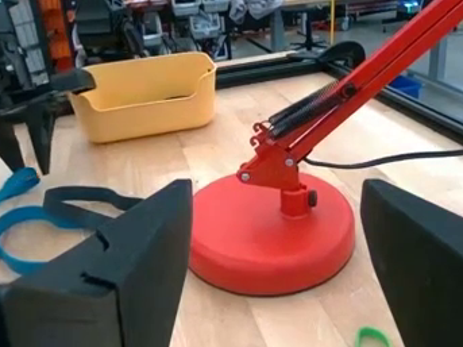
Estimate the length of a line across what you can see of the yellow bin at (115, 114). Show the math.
Actual span ≈ 18.6 cm
Opposite edges: (73, 107), (214, 87)
Span in pixels = √((214 − 73)² + (107 − 87)²) = 142 px
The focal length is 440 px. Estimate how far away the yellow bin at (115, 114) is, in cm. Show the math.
Depth = focal length × actual span ÷ span in pixels = 440 × 18.6 ÷ 142 = 57.6 cm
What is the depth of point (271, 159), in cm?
32.9
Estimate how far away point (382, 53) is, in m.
0.268
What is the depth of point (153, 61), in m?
0.685
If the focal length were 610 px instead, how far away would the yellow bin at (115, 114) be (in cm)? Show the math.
Depth = focal length × actual span ÷ span in pixels = 610 × 18.6 ÷ 142 = 79.9 cm
